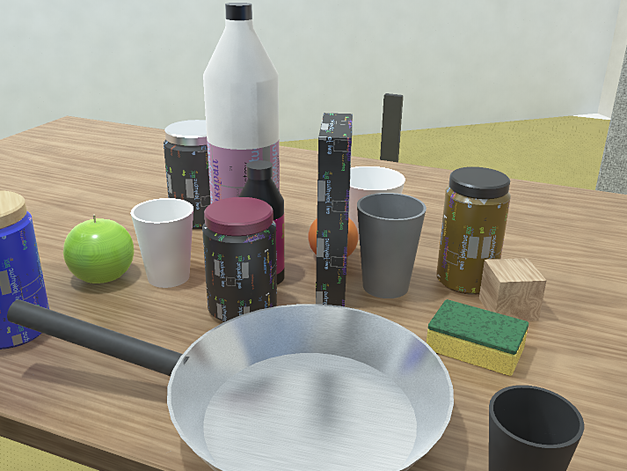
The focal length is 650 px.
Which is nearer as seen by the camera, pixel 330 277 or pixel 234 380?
pixel 234 380

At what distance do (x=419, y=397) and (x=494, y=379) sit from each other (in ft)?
0.307

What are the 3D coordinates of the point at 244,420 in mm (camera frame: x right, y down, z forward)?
(-60, 161, 564)

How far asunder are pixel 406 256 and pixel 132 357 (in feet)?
1.045

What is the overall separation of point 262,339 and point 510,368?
24.3cm

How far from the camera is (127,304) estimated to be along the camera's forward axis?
0.738 meters

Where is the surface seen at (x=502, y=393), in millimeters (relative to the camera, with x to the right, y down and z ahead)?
(142, 118, 484)

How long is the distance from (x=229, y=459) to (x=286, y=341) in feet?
0.501

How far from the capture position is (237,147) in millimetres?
753

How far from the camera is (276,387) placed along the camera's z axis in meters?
0.603

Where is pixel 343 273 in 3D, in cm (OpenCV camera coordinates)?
(3.3, 4.2, 71.5)

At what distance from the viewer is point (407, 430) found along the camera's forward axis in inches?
21.81

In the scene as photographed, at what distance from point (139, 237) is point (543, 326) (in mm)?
465

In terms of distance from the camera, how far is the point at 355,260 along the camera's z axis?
0.840 meters

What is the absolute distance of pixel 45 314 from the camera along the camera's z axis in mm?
592

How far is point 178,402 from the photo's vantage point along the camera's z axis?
53.7 cm

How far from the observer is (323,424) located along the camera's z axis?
0.560m

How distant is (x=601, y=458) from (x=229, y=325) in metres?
0.347

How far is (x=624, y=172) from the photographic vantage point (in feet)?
8.455
